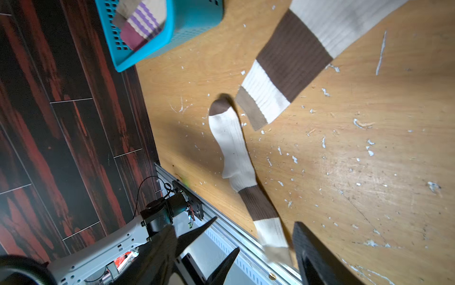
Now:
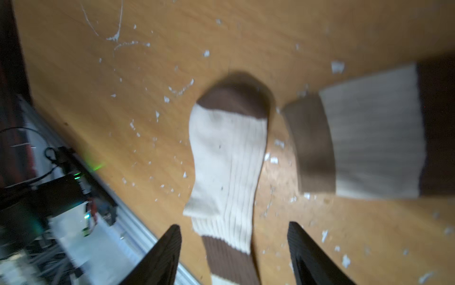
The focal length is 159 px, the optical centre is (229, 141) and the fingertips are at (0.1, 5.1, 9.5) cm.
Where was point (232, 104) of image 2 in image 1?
[219, 107]
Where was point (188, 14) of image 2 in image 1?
[199, 84]
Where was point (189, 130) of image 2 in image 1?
[211, 130]
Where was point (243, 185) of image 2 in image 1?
[239, 145]
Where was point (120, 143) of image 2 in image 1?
[194, 160]
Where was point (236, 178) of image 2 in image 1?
[236, 143]
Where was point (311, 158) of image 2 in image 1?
[251, 112]
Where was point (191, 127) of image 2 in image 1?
[211, 128]
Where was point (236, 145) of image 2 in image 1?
[229, 126]
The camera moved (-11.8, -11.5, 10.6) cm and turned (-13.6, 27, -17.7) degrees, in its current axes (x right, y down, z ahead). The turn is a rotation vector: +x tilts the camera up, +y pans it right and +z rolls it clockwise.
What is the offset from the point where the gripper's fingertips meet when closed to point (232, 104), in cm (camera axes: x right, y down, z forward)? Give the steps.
Same point in image 1: (219, 107)
Lens distortion: small
With the camera's turn undone = (219, 107) rotated by (13.6, -27, 17.7) degrees = (152, 41)
Parallax in x = 152 - 232 = -80 px
Pixels from centre = 152 - 229 = -77 px
Depth = (focal length × move right - pixels from centre × move ahead) / parallax = (159 × (-11.8) - (-77) × 10.6) / (-80) = (-1876.2 - (-816.2)) / (-80) = -1060 / (-80) = 13.2 cm
Right of the camera ≈ 0.3 cm
Down from the camera ≈ -2.9 cm
From the fingertips = (right, down, depth) - fingertips = (0.3, -2.9, 13.2) - (0.1, 5.1, 9.5) = (0.2, -8.0, 3.7) cm
Between the fingers? no
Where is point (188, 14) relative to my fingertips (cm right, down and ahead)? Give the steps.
Same point in image 1: (199, 84)
Lens distortion: small
With the camera's turn undone = (199, 84) rotated by (13.6, -27, 17.7) degrees = (131, -7)
Parallax in x = 131 - 188 = -57 px
Pixels from centre = 131 - 229 = -98 px
Depth = (focal length × move right - pixels from centre × move ahead) / parallax = (159 × (-11.8) - (-98) × 10.6) / (-57) = (-1876.2 - (-1038.8)) / (-57) = -837.4 / (-57) = 14.7 cm
Right of the camera ≈ -3.9 cm
Down from the camera ≈ -10.9 cm
From the fingertips = (right, down, depth) - fingertips = (-3.9, -10.9, 14.7) - (0.1, 5.1, 9.5) = (-4.0, -16.0, 5.2) cm
Between the fingers? no
